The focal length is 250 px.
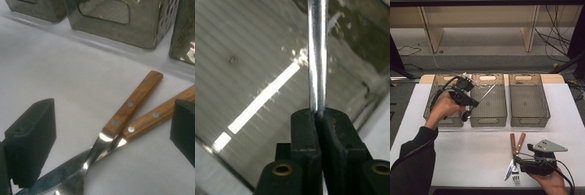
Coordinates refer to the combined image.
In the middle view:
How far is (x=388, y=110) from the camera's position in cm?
26.0

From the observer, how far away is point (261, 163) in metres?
0.226

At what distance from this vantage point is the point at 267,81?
25.5cm

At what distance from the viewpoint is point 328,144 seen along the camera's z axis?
84 mm

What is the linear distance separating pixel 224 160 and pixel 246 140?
0.027 metres

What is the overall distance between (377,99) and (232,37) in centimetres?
16.6

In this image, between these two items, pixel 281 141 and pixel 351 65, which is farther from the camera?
pixel 351 65

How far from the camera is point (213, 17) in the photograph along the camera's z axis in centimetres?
27.3

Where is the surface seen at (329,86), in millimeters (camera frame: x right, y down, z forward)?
(38, -12, 261)

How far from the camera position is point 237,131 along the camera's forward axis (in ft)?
0.769

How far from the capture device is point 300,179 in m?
0.065

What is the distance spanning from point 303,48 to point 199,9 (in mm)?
120

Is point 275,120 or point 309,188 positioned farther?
point 275,120

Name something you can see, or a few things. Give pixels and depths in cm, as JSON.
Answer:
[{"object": "spoon", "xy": [315, 43], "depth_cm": 9.3}]

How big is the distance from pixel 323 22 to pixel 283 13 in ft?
0.663

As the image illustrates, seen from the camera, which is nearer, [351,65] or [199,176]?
[199,176]

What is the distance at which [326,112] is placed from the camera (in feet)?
0.317

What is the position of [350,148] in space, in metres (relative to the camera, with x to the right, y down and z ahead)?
(0.017, 0.015, 0.073)
